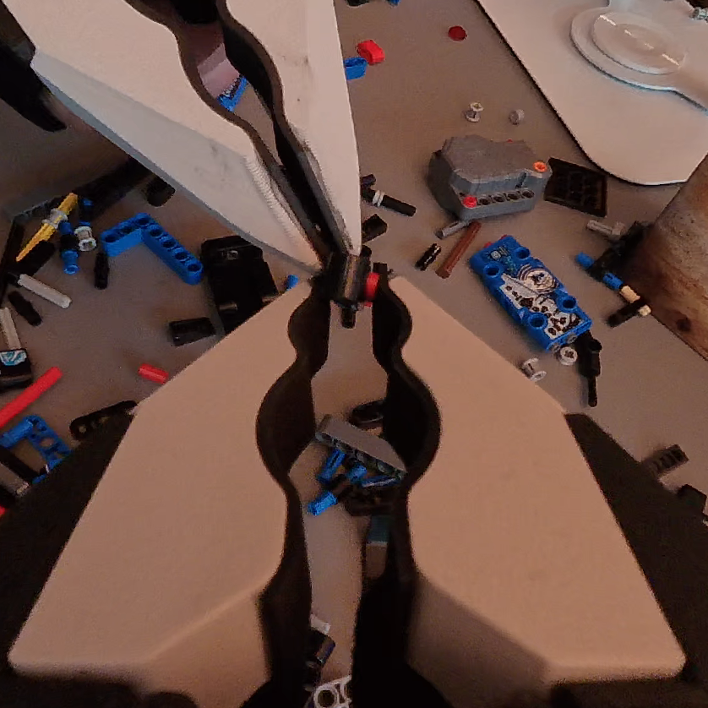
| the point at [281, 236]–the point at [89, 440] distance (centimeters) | 5 |
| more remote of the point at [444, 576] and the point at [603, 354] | point at [603, 354] |
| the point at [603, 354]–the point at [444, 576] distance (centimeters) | 25 |
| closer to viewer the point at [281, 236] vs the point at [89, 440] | point at [89, 440] |
